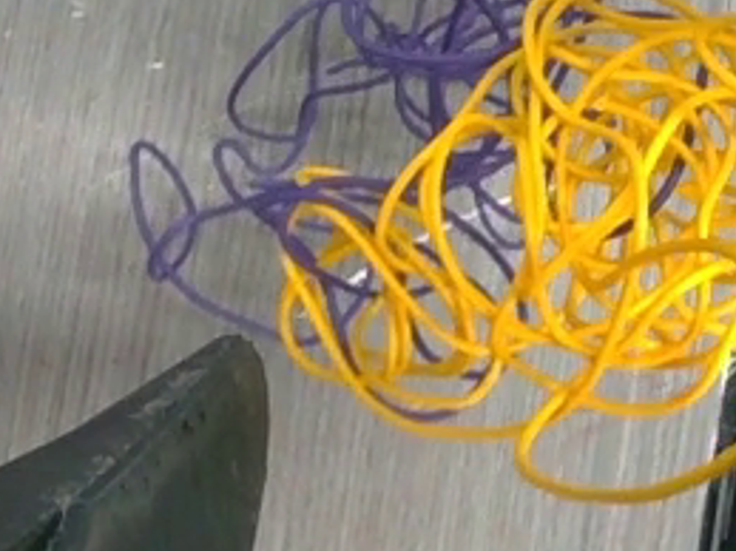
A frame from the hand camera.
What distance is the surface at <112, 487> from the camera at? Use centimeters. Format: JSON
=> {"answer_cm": 10.3}
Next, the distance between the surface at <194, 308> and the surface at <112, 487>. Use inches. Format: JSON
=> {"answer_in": 8.8}
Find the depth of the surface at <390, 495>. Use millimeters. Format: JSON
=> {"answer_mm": 336}
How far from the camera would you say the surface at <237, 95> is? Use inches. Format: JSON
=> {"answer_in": 12.8}
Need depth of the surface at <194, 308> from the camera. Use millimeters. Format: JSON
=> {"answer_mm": 324}
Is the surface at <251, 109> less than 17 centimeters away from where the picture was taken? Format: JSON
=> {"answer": false}
